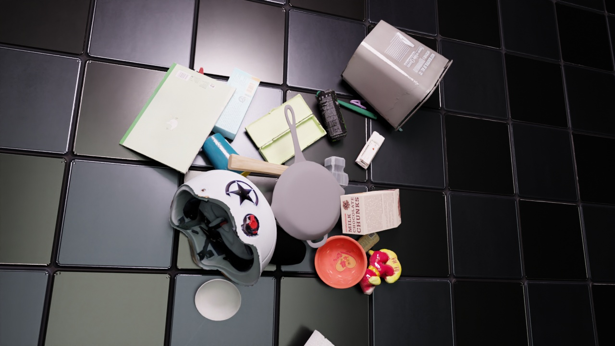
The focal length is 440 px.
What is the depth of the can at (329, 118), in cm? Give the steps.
Opposite edges: (324, 90), (339, 140)
Physical span across the line of sight: about 14.2 cm
Span in the image = sqrt((339 - 324)^2 + (140 - 90)^2) = 52 px
Distance from the camera = focal length * physical span / span in the image = 440 * 14.2 / 52 = 120.2 cm
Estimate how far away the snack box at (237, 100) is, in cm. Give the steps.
Opposite edges: (248, 73), (221, 134)
Physical span across the line of sight: about 17.0 cm
Span in the image = sqrt((248 - 221)^2 + (134 - 73)^2) = 67 px
Distance from the camera = focal length * physical span / span in the image = 440 * 17.0 / 67 = 111.6 cm
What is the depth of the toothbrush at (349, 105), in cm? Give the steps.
Opposite edges: (316, 93), (377, 117)
Physical span across the line of sight: about 18.4 cm
Span in the image = sqrt((377 - 316)^2 + (117 - 93)^2) = 66 px
Distance from the camera = focal length * physical span / span in the image = 440 * 18.4 / 66 = 122.7 cm
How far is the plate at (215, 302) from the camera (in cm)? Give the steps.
Opposite edges: (194, 300), (241, 300)
Physical span across the line of sight: about 10.9 cm
Span in the image = 241 - 194 = 47 px
Distance from the camera = focal length * physical span / span in the image = 440 * 10.9 / 47 = 102.0 cm
